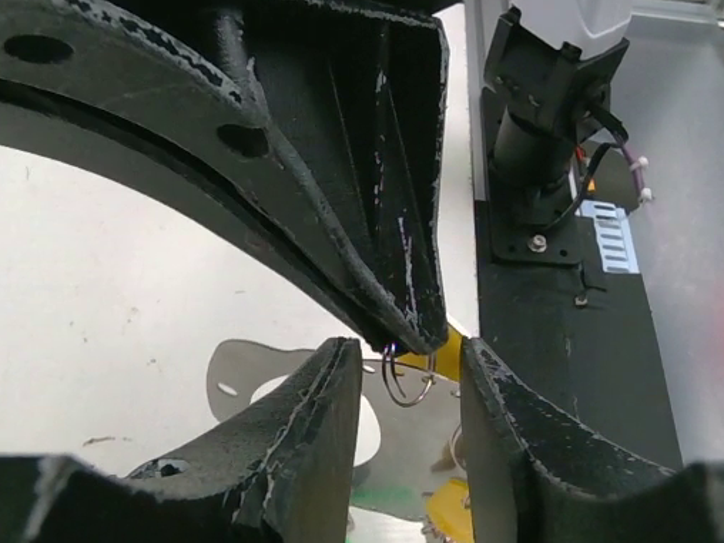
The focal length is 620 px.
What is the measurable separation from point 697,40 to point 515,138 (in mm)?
357

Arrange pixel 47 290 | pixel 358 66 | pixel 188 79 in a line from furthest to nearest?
pixel 47 290, pixel 358 66, pixel 188 79

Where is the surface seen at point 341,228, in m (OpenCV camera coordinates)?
(-0.004, -0.009, 0.129)

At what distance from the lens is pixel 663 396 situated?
0.41 meters

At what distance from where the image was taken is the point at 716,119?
57.8cm

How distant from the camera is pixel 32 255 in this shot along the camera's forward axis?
0.45 meters

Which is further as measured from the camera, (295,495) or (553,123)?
(553,123)

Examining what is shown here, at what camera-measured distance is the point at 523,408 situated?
95 mm

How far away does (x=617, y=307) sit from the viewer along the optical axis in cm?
44.5

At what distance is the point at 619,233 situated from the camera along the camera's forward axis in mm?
488

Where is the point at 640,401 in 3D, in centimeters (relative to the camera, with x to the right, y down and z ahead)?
(18.9, 8.8, 40.3)

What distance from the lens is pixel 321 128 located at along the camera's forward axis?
0.435ft

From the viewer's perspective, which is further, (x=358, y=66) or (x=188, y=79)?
(x=358, y=66)

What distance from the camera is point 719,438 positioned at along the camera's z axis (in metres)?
0.39

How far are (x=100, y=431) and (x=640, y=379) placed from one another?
35.0 centimetres

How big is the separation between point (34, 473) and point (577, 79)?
405mm

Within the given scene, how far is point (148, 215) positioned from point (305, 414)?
0.41 meters

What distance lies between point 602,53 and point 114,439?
1.252ft

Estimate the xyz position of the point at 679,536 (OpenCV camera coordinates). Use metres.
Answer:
(0.017, 0.014, 0.031)

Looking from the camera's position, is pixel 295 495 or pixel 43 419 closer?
pixel 295 495

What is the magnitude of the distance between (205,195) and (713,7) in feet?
2.51

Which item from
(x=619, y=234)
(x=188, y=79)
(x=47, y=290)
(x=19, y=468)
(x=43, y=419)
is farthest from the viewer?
(x=619, y=234)

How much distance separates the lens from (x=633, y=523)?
0.04m
